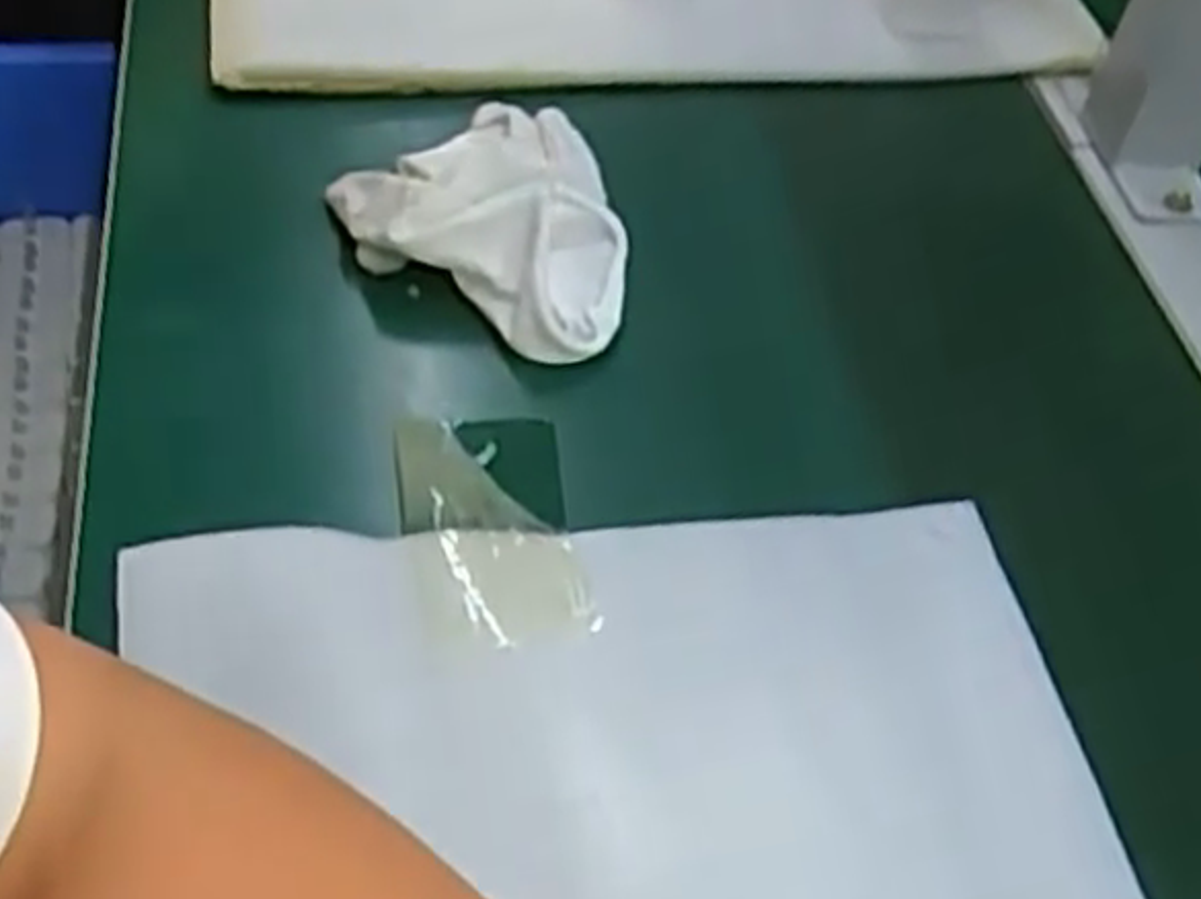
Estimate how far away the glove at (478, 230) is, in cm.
56.3
